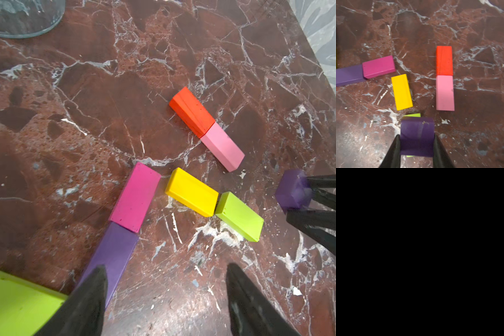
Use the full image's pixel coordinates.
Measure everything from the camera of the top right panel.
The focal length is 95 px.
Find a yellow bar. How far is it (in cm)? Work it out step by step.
Location: (402, 91)
Endpoints: (398, 75), (405, 108)
Span in pixels = sqrt((405 - 398)^2 + (108 - 75)^2) = 34 px
Real span ≈ 5.9 cm
Depth = focal length * real span / span in pixels = 95 * 5.9 / 34 = 16.5 cm
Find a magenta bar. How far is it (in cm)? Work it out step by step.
Location: (378, 66)
Endpoints: (363, 71), (394, 63)
Span in pixels = sqrt((394 - 363)^2 + (71 - 63)^2) = 32 px
Real span ≈ 6.1 cm
Depth = focal length * real span / span in pixels = 95 * 6.1 / 32 = 18.1 cm
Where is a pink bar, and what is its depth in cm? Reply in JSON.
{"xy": [445, 92], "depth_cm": 17.1}
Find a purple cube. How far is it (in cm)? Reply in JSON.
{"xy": [417, 131], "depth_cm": 8.6}
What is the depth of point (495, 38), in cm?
21.2
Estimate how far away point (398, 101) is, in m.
0.170
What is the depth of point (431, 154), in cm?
8.3
